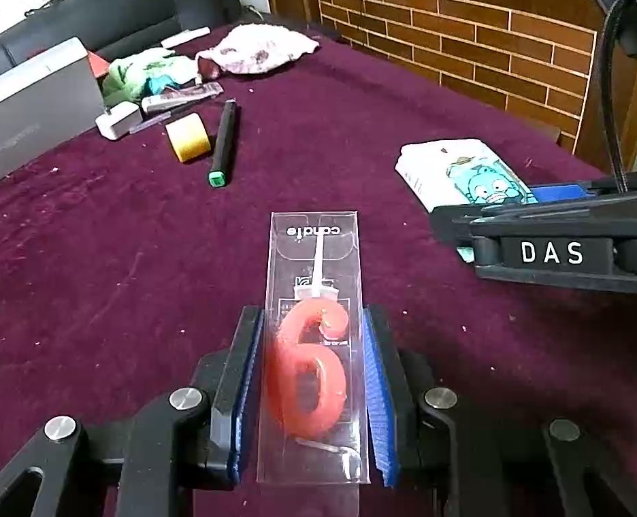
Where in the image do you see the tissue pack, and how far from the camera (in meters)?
(469, 177), 0.21 m
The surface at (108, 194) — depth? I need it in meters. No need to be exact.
0.37 m
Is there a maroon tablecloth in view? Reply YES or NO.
YES
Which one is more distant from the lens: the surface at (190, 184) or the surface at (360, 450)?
the surface at (190, 184)
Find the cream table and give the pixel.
no cream table visible
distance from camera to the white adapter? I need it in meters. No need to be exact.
0.43 m
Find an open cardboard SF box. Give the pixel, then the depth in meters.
not found
